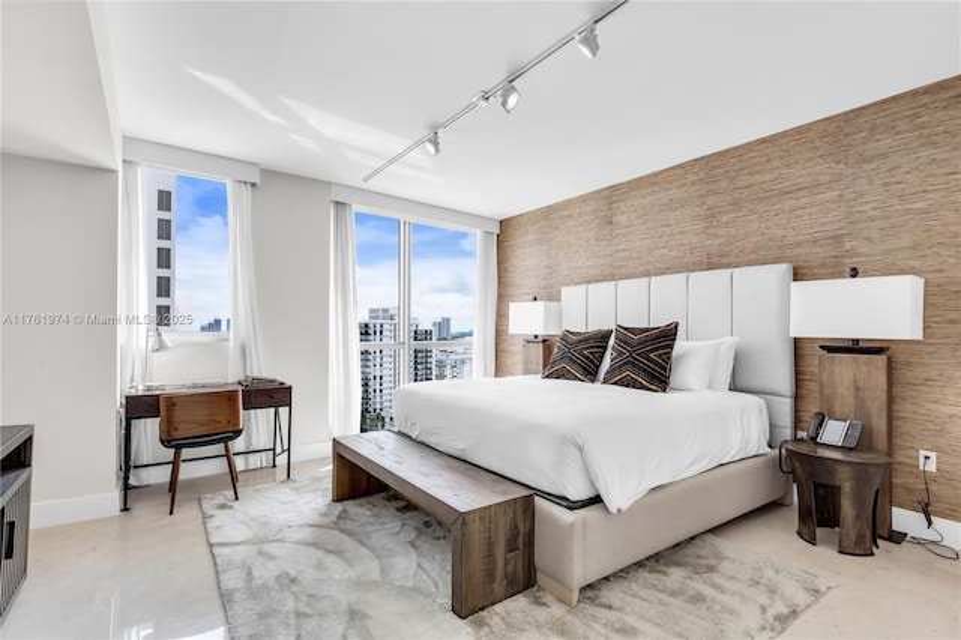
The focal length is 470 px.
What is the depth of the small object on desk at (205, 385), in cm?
367.6
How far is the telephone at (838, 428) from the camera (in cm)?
265.0
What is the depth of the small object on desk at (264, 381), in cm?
375.6
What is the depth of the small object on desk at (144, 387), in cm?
340.6
